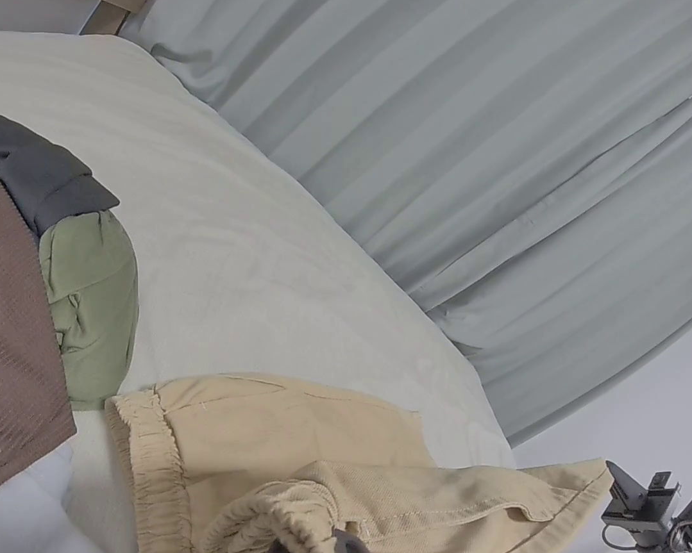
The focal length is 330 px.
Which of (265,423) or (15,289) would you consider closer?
(15,289)

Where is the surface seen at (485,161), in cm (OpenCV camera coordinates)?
(48.6, -41.5, 114.6)

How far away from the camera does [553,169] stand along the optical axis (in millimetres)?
1171

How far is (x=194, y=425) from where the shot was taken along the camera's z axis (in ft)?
0.575

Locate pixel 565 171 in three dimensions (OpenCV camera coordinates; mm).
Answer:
(829, -435, 1170)

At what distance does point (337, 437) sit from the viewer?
0.284 m

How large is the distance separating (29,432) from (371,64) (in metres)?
1.144

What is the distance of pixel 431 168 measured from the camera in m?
1.148

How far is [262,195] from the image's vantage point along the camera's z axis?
69.3 centimetres

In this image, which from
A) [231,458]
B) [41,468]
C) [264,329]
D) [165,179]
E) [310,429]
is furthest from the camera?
[165,179]

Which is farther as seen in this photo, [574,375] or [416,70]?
[574,375]

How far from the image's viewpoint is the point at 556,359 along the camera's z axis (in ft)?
5.271

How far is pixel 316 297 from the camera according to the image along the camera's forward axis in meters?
0.539

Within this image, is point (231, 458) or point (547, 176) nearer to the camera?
point (231, 458)

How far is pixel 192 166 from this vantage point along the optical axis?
1.652ft

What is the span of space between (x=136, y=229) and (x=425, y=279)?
1184 millimetres

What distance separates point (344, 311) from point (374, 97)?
76.7 centimetres

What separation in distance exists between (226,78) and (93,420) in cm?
108.3

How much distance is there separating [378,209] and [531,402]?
57.24 inches

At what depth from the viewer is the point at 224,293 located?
1.102 feet

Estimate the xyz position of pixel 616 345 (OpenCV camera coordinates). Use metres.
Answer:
(1.530, 0.293, 1.573)

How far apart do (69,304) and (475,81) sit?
4.002 feet

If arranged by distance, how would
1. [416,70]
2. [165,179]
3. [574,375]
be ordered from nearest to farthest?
[165,179] < [416,70] < [574,375]
